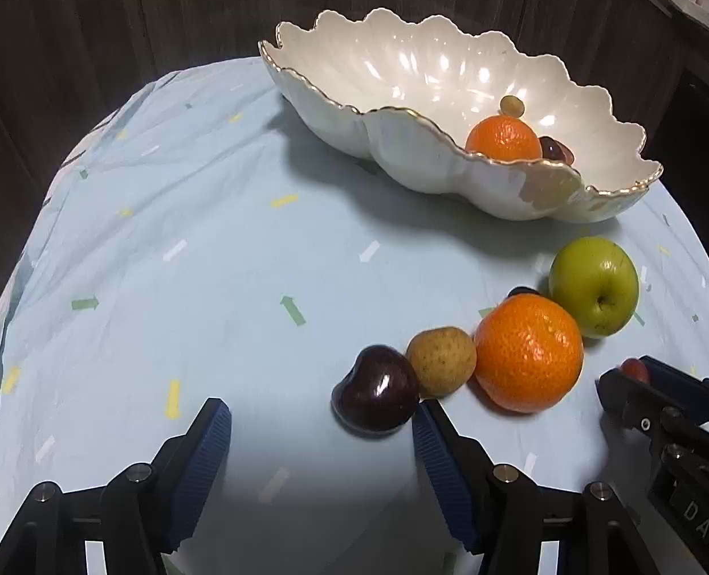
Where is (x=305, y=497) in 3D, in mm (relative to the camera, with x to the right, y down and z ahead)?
(-15, 70, 100)

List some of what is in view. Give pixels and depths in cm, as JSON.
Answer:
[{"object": "dark cherry", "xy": [376, 398], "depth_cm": 10.4}, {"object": "light blue patterned cloth", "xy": [188, 281], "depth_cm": 14.6}, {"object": "green apple", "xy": [593, 287], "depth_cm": 12.8}, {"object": "tan longan", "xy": [441, 361], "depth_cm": 11.5}, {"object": "white scalloped bowl", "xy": [440, 167], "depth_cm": 13.9}]

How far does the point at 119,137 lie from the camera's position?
8.57 inches

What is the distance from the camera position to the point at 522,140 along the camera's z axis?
0.549ft

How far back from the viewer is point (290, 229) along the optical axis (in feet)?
0.558

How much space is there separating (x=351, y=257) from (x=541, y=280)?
0.101 m

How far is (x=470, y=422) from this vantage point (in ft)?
0.400

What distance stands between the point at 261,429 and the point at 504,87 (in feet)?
1.147

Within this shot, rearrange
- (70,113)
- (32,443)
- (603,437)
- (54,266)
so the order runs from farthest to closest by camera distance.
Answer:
(70,113) → (54,266) → (603,437) → (32,443)

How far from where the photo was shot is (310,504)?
9.9cm

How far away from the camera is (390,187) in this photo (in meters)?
0.196

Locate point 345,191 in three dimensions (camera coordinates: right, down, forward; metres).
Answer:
(-0.004, -0.053, 0.190)

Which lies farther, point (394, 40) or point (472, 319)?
point (394, 40)

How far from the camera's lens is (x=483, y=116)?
268 millimetres

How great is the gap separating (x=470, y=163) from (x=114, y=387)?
0.557 ft

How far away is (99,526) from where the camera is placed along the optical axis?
0.049 meters

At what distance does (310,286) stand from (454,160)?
3.21 inches

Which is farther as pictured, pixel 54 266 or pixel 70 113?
pixel 70 113
